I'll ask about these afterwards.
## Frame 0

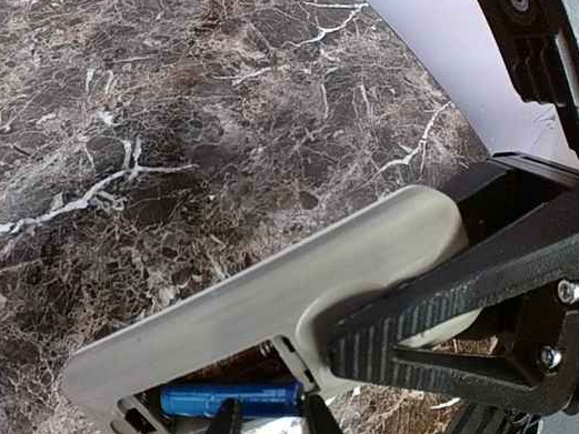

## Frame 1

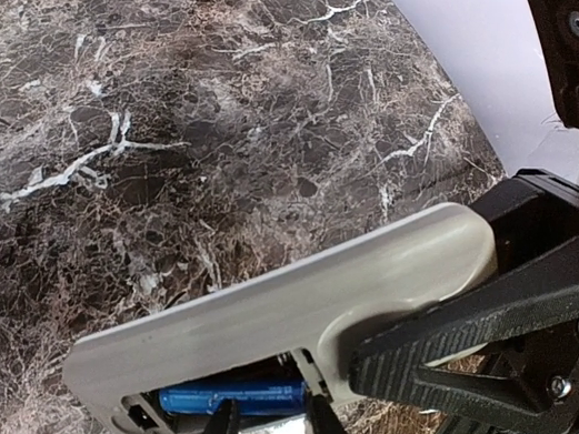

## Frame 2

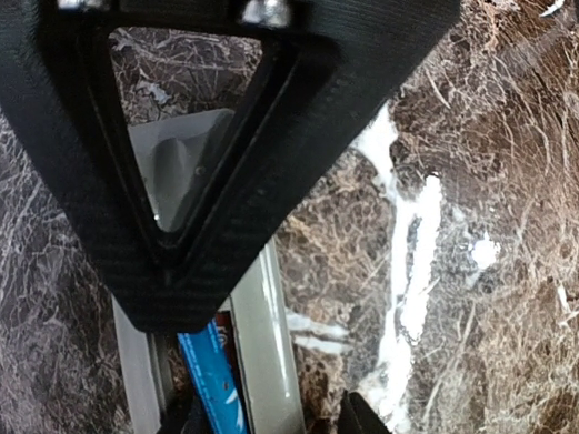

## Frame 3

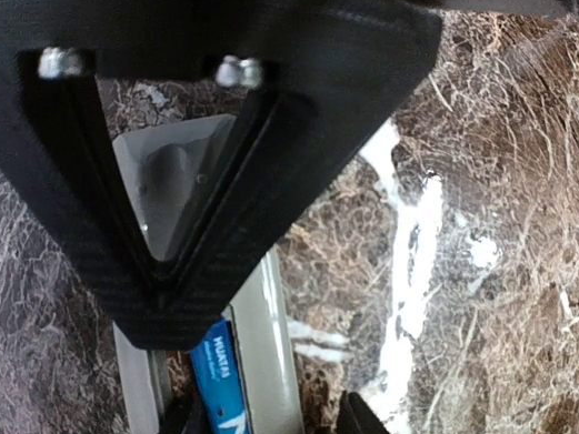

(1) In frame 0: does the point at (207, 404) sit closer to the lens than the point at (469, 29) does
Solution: Yes
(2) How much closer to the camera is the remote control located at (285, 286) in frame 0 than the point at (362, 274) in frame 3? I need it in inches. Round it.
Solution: 1in
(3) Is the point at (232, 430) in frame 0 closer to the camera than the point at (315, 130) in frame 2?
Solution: No
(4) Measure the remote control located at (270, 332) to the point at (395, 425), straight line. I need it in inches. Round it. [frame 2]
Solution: 2in
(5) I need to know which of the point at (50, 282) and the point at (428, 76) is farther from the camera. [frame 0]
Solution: The point at (428, 76)
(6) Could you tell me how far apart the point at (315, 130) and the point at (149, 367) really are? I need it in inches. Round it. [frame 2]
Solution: 3in
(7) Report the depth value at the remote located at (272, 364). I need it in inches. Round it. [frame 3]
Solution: 4in
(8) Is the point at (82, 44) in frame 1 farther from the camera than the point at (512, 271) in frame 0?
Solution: Yes
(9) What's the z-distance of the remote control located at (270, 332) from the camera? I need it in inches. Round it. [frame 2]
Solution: 4in
